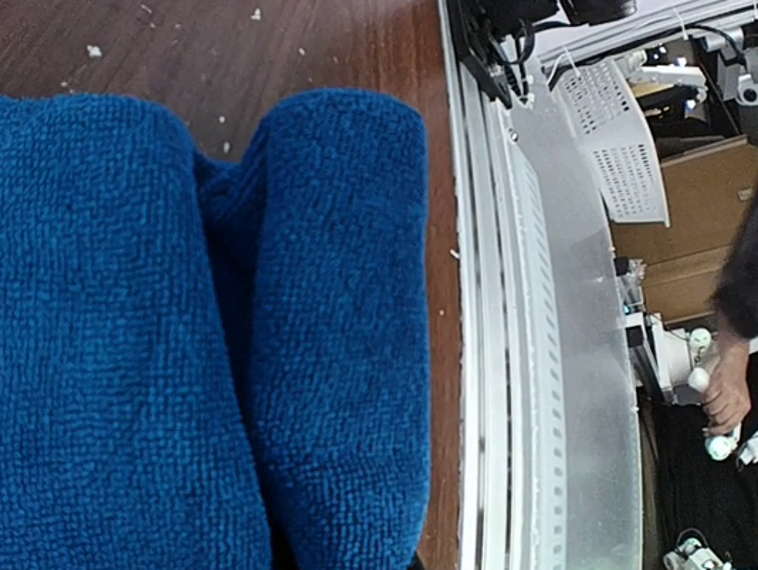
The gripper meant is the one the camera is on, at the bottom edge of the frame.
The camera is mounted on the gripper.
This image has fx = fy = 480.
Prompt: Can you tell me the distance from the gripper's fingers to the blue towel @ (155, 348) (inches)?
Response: 2.5 inches.

